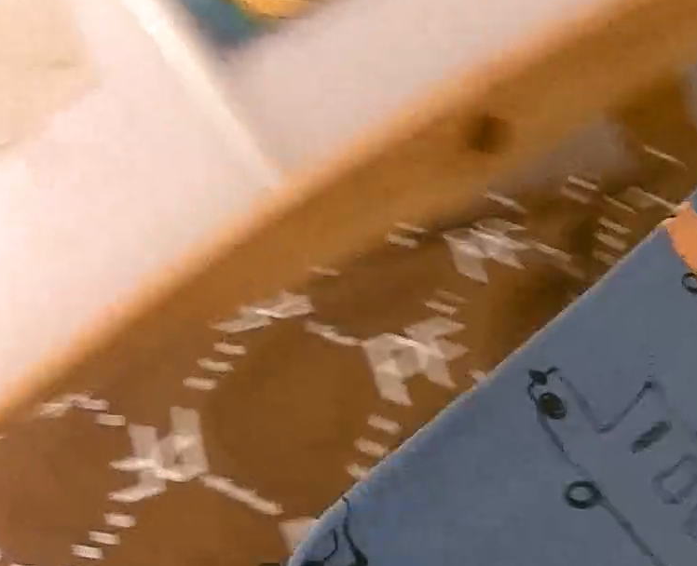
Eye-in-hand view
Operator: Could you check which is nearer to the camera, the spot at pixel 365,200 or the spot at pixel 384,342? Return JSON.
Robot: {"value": "spot at pixel 384,342"}
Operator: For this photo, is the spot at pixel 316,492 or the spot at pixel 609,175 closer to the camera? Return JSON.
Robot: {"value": "spot at pixel 316,492"}
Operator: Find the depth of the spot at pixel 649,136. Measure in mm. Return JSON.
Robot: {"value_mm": 328}
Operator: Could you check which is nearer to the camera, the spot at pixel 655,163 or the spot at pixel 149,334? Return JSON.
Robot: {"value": "spot at pixel 149,334"}
